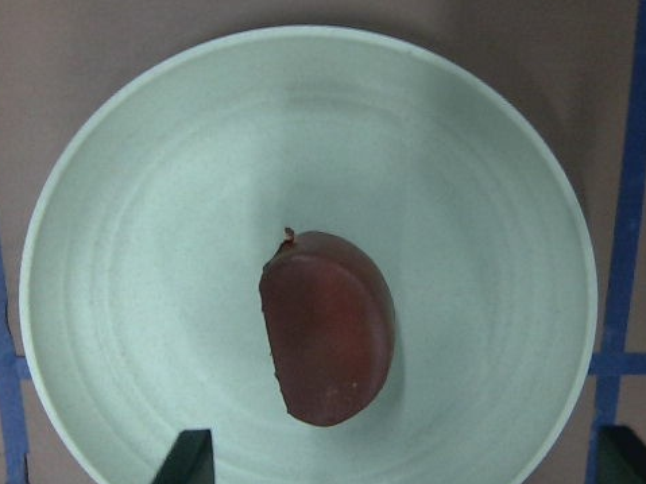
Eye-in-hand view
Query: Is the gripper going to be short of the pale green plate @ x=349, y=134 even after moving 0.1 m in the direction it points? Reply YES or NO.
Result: NO.
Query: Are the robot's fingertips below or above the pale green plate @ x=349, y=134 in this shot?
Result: Below.
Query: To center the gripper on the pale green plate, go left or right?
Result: Left.
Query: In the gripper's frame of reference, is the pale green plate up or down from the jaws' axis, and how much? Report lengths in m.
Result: Up by 0.081 m.
